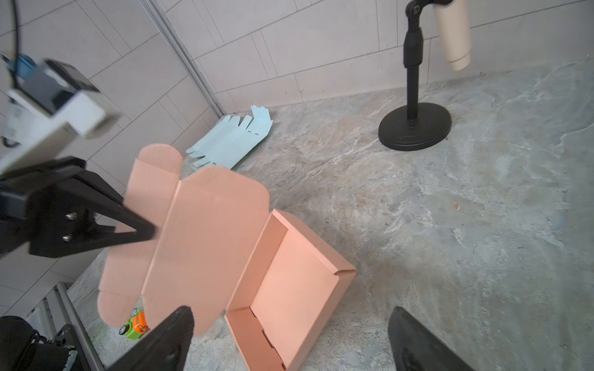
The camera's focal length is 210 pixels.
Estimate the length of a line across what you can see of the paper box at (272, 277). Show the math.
Actual span ≈ 20.0 cm
Edges: (152, 239), (339, 299)
Apparent span = √((339 - 152)² + (299 - 239)²) = 196 px
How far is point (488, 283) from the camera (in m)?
0.22
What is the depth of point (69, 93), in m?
0.16
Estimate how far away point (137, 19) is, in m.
0.65
